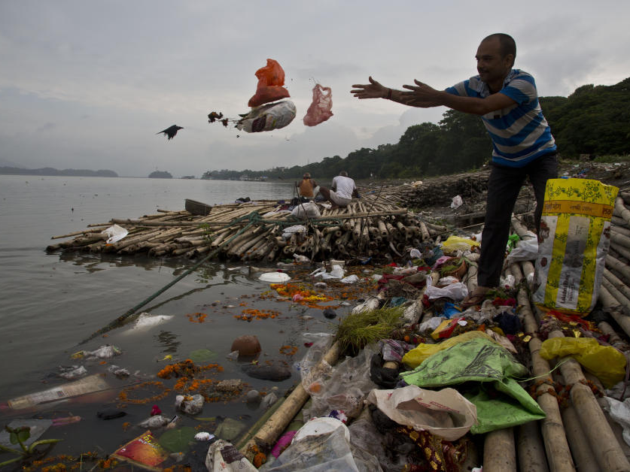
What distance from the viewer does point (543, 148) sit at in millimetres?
2894

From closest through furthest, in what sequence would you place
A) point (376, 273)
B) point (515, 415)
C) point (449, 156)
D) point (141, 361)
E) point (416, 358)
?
point (515, 415) < point (416, 358) < point (141, 361) < point (376, 273) < point (449, 156)

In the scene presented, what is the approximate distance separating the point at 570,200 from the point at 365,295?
3.31 meters

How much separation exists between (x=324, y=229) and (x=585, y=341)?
20.5ft

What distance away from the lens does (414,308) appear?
146 inches

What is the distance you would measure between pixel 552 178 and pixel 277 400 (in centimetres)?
278

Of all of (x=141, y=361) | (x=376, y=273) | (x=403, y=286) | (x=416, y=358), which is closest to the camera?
(x=416, y=358)

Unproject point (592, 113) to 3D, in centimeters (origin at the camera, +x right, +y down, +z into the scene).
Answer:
(2099, -929, 2782)

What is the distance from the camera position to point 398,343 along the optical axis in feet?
9.36

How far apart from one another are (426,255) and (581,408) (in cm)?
497

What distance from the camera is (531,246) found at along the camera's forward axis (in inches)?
162

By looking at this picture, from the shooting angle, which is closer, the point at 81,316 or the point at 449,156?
the point at 81,316

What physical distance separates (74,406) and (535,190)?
4.05 meters

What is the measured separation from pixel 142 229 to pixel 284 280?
4.97 m

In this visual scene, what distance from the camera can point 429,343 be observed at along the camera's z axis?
2845mm

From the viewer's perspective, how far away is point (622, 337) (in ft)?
7.78

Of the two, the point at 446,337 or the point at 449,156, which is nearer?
the point at 446,337

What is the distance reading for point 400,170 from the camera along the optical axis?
48675 millimetres

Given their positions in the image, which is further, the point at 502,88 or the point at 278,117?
the point at 278,117

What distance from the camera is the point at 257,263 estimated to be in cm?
782

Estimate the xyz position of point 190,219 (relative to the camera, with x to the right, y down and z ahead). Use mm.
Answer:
(-3386, -440, 10417)

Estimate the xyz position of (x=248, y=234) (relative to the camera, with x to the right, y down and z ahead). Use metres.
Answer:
(-1.51, -0.02, 8.59)

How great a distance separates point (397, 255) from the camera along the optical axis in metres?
7.70
